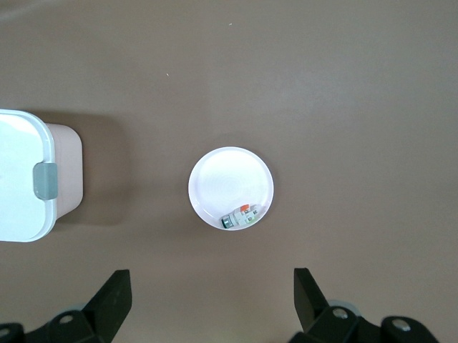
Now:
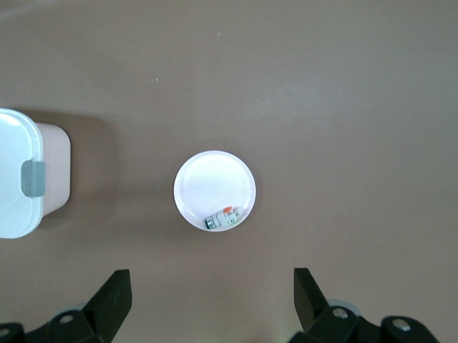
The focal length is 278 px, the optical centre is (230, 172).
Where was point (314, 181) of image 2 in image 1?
[335, 175]
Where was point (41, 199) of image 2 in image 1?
[54, 201]
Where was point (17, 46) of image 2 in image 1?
[25, 45]
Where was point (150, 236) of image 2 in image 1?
[165, 237]
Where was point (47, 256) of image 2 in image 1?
[62, 258]
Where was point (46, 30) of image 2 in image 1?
[53, 28]
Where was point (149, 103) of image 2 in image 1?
[160, 99]
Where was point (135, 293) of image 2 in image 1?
[152, 294]
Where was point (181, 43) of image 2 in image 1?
[191, 35]
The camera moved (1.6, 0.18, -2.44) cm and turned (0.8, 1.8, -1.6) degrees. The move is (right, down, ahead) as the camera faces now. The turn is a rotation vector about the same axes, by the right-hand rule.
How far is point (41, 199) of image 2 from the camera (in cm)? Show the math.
Same point in image 1: (54, 201)
Lens distortion: small
Corrected for the turn = (54, 201) rotated by (-0.8, -1.8, 1.6) degrees = (40, 200)
Parallax in x = 40 - 41 = -1 px, too small to triangulate
Depth by eye ≈ 50.6 cm
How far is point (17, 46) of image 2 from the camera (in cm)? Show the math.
Same point in image 1: (25, 45)
Lens distortion: small
Corrected for the turn = (25, 45) rotated by (-0.8, -1.8, 1.6) degrees = (16, 41)
Parallax in y = 41 - 46 = -5 px, too small to triangulate
Depth by eye ≈ 61.5 cm
